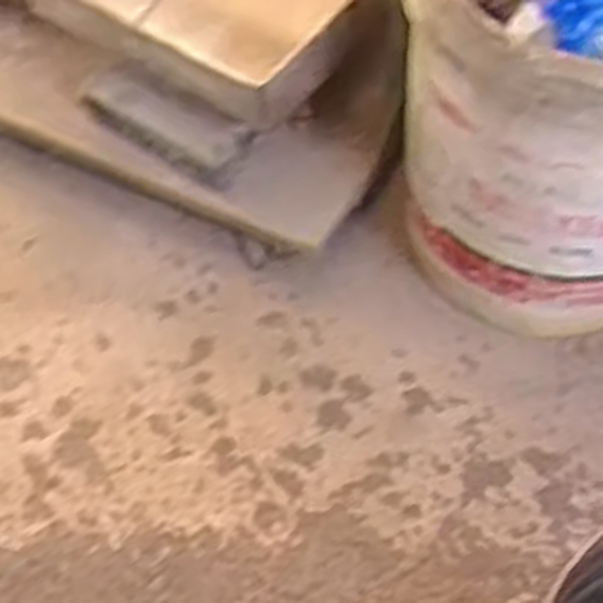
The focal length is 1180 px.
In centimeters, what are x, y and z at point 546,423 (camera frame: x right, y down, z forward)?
(21.3, 10.6, 101.0)

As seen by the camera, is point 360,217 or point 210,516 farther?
point 360,217

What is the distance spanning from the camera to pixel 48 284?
1.090m

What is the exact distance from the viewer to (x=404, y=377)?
103.4cm

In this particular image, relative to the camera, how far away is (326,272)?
110.7 cm

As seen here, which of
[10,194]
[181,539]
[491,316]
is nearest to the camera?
[181,539]

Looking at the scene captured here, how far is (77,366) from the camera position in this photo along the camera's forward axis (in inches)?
40.83

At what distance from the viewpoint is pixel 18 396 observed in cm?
101.5

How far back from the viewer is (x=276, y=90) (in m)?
0.953

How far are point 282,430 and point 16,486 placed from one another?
8.84 inches

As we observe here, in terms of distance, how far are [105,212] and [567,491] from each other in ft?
1.651

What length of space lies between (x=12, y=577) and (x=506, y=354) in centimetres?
45.9

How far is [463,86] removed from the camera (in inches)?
33.46

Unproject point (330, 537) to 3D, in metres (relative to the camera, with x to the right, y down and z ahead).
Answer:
(0.023, 0.192, 0.947)

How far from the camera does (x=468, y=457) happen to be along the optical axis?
99.3 centimetres

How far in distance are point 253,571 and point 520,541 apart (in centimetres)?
21.8

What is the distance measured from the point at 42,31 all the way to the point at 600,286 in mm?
581

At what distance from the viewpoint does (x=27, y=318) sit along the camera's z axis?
1.066 meters

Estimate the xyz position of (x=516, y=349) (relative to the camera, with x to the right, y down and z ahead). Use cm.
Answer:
(19.2, 4.3, 104.4)

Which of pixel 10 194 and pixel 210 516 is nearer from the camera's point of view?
pixel 210 516

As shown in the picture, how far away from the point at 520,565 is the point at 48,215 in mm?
550

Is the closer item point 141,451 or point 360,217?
point 141,451

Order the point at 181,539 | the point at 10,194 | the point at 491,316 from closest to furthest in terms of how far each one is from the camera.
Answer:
the point at 181,539 < the point at 491,316 < the point at 10,194
